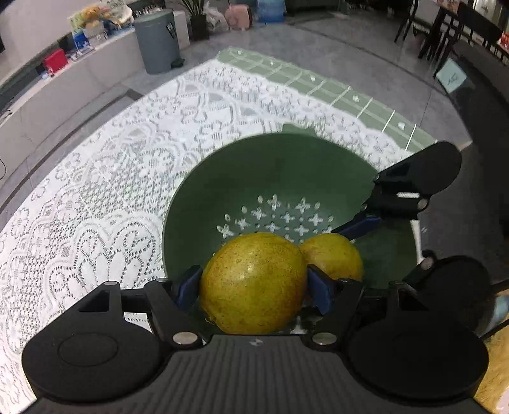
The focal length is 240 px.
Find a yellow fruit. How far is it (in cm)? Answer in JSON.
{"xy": [253, 283], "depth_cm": 11.4}
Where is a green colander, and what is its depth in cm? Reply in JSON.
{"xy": [294, 186], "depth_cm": 25.4}
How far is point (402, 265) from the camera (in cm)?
16.3
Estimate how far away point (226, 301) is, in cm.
11.4
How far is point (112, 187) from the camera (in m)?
0.287
